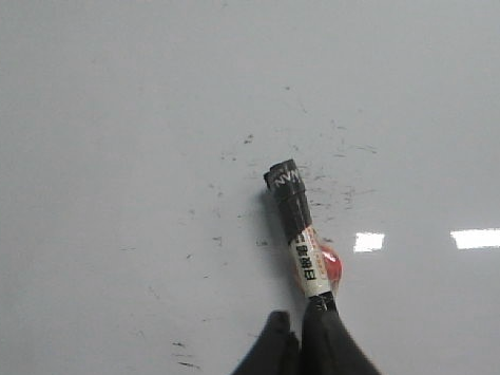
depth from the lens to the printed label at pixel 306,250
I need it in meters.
about 0.293 m
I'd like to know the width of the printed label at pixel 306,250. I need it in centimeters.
about 1.6 cm
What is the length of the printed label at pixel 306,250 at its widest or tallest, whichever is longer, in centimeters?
about 3.6 cm
